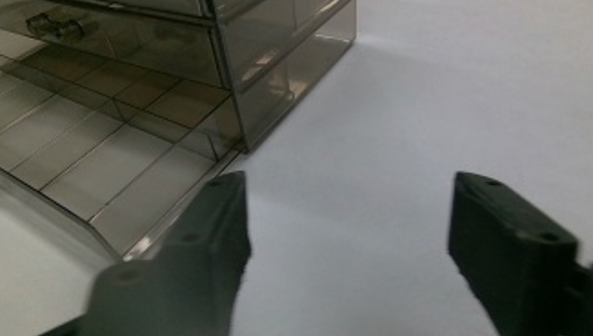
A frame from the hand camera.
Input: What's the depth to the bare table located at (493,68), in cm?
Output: ~23.5 centimetres
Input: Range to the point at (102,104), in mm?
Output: ~248 millimetres
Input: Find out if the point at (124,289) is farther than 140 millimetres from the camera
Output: no
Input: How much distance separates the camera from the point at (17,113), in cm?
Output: ~26.2 centimetres
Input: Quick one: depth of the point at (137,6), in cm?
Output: ~17.6 centimetres
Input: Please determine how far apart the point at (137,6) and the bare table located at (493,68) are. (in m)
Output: ~0.198 metres
